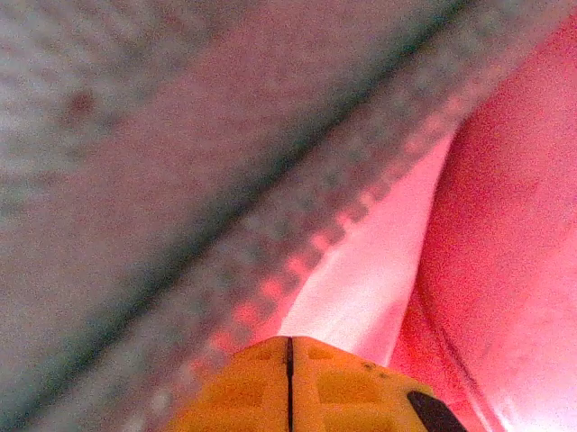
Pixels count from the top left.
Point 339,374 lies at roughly 7 centimeters from the camera.
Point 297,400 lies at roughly 6 centimeters from the camera.
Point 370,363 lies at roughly 7 centimeters from the camera.
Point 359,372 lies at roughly 7 centimeters from the camera.
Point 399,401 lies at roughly 6 centimeters from the camera.
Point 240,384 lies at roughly 7 centimeters from the camera.
